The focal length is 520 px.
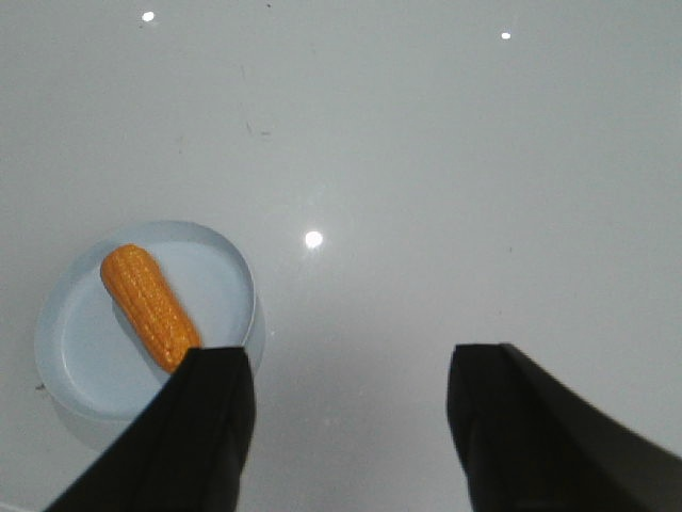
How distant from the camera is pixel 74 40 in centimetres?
66.2

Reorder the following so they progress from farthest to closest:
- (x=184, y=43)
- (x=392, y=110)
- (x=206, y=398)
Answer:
1. (x=184, y=43)
2. (x=392, y=110)
3. (x=206, y=398)

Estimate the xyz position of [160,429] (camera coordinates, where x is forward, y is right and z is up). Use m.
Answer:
(0.087, -0.029, -0.030)

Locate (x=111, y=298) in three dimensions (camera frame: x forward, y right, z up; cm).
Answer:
(46.8, -20.0, -4.8)

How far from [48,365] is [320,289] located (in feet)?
0.751

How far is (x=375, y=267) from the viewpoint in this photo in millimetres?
468

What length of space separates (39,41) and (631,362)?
739 millimetres

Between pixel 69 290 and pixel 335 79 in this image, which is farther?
pixel 335 79

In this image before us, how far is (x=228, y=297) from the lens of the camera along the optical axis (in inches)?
18.16

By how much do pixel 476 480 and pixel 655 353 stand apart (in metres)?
0.393

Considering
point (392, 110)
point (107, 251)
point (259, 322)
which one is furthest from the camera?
point (392, 110)

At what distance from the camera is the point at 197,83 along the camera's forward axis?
60.6 cm

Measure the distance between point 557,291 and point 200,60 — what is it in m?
0.470

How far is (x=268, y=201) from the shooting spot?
51.4cm

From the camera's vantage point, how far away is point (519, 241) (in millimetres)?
471

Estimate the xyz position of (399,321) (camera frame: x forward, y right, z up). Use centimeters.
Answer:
(43.9, 5.2, -6.5)

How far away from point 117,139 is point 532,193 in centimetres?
43.2

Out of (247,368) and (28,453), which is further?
(28,453)

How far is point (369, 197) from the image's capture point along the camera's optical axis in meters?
0.507

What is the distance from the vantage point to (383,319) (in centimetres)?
44.1

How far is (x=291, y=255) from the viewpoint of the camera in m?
0.480

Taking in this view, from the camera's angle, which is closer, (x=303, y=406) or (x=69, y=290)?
(x=303, y=406)

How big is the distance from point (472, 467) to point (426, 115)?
0.499 metres
